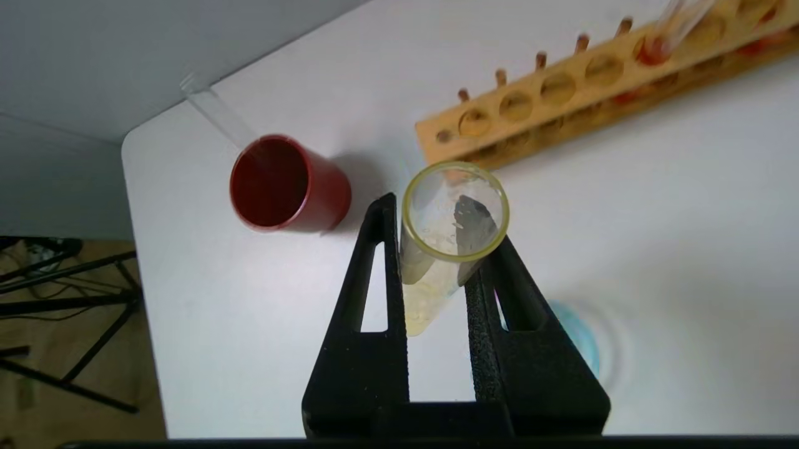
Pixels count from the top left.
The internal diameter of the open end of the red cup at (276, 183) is 8 centimetres.
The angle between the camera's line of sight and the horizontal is 71°.
